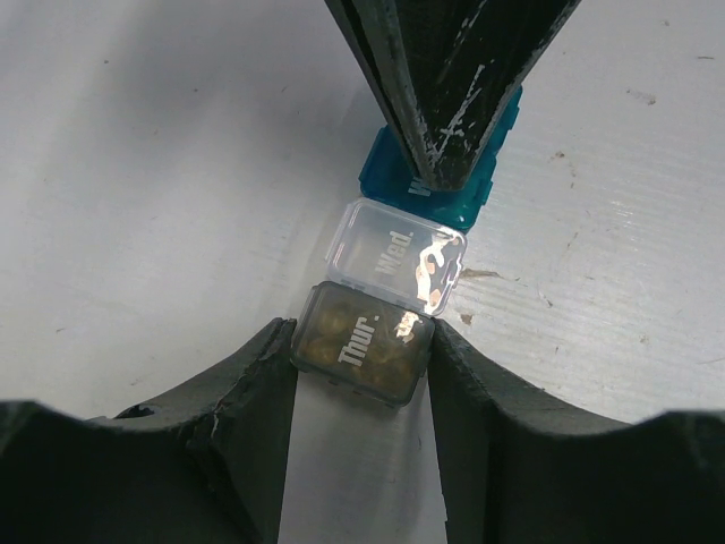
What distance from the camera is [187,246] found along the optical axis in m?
0.163

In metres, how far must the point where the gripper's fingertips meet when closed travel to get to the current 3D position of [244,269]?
0.049

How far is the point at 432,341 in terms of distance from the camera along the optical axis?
0.132m

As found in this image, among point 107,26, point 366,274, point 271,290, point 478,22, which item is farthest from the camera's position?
point 107,26

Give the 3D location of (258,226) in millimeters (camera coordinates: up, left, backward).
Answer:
(19, 38, -164)

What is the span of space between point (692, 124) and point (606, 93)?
0.034 m

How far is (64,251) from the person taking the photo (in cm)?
16.5

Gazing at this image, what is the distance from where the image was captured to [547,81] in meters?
0.173

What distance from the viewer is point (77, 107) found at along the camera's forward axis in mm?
178

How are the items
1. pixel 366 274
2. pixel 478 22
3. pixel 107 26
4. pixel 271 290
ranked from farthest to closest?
pixel 107 26 → pixel 271 290 → pixel 366 274 → pixel 478 22

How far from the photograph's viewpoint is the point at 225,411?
0.075 m

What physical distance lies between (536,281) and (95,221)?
0.539 feet

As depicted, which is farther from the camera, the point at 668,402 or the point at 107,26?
the point at 107,26

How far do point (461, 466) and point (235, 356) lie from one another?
2.26 inches

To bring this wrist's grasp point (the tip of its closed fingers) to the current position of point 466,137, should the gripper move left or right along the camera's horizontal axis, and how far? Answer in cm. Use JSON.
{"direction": "right", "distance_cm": 2.7}

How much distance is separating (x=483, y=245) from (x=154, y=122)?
13.7 cm

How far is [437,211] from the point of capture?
140 mm

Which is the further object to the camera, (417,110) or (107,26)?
(107,26)

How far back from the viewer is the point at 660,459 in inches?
1.39

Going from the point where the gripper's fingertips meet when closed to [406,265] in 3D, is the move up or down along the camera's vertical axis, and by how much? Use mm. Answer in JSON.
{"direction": "up", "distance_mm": 21}

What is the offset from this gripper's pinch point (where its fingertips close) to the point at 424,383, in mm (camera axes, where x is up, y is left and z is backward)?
(-18, -21, -1)

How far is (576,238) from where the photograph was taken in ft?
0.521

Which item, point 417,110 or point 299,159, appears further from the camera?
point 299,159

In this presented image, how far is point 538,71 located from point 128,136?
16.4 centimetres

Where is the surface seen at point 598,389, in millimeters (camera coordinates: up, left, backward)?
(-38, -79, -147)

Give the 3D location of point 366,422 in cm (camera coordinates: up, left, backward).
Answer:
(-4.8, -0.1, -14.8)

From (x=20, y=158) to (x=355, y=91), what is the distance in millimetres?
135
